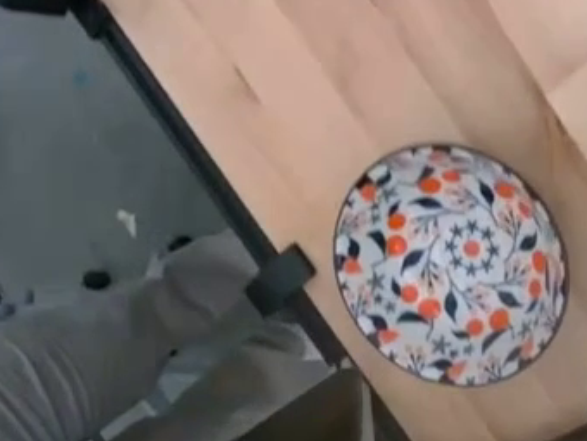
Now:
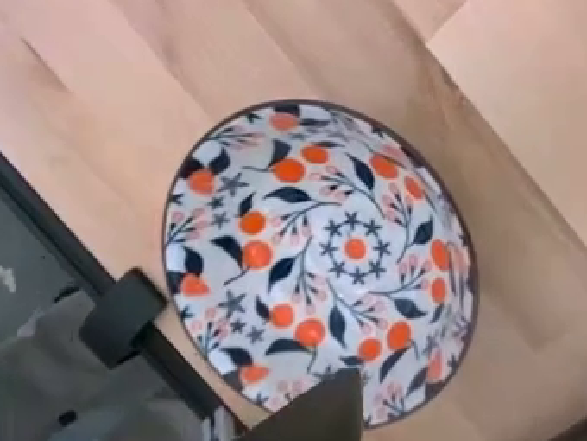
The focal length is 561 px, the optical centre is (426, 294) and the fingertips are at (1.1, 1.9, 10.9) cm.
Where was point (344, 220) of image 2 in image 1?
[466, 225]
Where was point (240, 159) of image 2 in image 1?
[397, 177]
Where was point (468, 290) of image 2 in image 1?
[561, 294]
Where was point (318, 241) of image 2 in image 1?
[443, 239]
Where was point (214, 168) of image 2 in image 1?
[380, 183]
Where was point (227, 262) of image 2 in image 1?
[375, 249]
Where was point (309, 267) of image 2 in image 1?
[434, 258]
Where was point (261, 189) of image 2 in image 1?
[406, 197]
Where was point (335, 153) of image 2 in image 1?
[467, 176]
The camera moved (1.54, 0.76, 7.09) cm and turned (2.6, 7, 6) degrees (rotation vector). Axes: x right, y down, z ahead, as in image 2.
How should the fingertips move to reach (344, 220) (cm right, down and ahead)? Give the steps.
Same point in image 1: (466, 225)
Lens distortion: small
Without the rotation = (466, 225) rotated by (-2.6, -7, -6) degrees = (391, 251)
Disparity in x = 391 - 344 = 47 px
Pixels from centre = 391 - 426 = -35 px
Depth = (focal length · move right - pixels from centre · move ahead) / disparity = (561 · 1.54 - (-35) · 7.09) / 47 = (863.94 - (-248.15)) / 47 = 1112.09 / 47 = 23.7 cm
Right of the camera = (x - centre x) · depth / focal length = (344 - 426) · 23.7 / 561 = -3.5 cm
Down from the camera = (y - centre y) · depth / focal length = (220 - 294) · 23.7 / 561 = -3.1 cm
From the fingertips = (right, down, depth) - fingertips = (-3.5, -3.1, 23.7) - (1.1, 1.9, 10.9) = (-4.6, -5.0, 12.8) cm
If I closed now, would that point be between the fingertips? no
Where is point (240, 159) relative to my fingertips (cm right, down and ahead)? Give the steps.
Same point in image 1: (397, 177)
Lens distortion: small
Without the rotation = (397, 177) rotated by (-2.6, -7, -6) degrees = (317, 209)
Disparity in x = 317 - 240 = 77 px
Pixels from centre = 317 - 426 = -109 px
Depth = (focal length · move right - pixels from centre · move ahead) / disparity = (561 · 1.54 - (-109) · 7.09) / 77 = (863.94 - (-772.81)) / 77 = 1636.75 / 77 = 21.3 cm
Right of the camera = (x - centre x) · depth / focal length = (240 - 426) · 21.3 / 561 = -7.1 cm
Down from the camera = (y - centre y) · depth / focal length = (159 - 294) · 21.3 / 561 = -5.1 cm
From the fingertips = (right, down, depth) - fingertips = (-7.1, -5.1, 21.3) - (1.1, 1.9, 10.9) = (-8.2, -7.0, 10.4) cm
If I closed now, would that point be between the fingertips? no
